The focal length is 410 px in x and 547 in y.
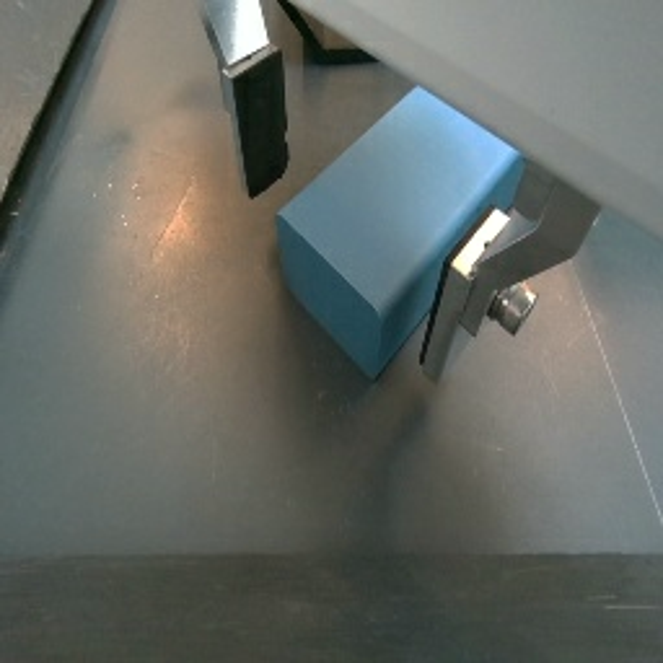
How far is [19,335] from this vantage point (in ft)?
0.526

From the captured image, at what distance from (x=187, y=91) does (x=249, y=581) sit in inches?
7.93

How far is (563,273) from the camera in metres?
0.166

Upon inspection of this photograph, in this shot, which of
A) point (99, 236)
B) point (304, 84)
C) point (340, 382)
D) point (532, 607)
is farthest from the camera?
point (304, 84)

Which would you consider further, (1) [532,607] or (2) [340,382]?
(2) [340,382]

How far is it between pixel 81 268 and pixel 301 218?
0.343ft

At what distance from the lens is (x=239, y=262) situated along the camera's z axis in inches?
6.80

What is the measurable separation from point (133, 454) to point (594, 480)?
0.503ft

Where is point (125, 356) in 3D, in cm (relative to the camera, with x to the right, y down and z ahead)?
(-7.6, 0.7, 15.5)

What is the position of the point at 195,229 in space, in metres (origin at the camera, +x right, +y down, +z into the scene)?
(-0.058, -0.035, 0.182)

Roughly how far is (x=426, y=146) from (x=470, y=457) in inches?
3.41

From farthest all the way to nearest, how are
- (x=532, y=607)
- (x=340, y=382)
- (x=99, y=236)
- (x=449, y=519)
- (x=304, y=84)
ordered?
(x=304, y=84) → (x=99, y=236) → (x=340, y=382) → (x=449, y=519) → (x=532, y=607)

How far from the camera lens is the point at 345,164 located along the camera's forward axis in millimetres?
150

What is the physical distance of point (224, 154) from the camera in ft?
0.667

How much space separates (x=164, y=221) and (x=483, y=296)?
143 millimetres

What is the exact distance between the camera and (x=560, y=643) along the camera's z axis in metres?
0.092

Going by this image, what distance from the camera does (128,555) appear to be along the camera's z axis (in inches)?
4.82

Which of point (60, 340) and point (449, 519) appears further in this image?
point (60, 340)

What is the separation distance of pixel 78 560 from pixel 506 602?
0.120m

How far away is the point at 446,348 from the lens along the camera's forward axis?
0.126 meters

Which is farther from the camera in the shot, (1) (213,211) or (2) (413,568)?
(1) (213,211)

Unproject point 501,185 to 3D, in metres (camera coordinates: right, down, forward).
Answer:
(0.067, -0.042, 0.153)

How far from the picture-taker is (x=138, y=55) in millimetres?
245
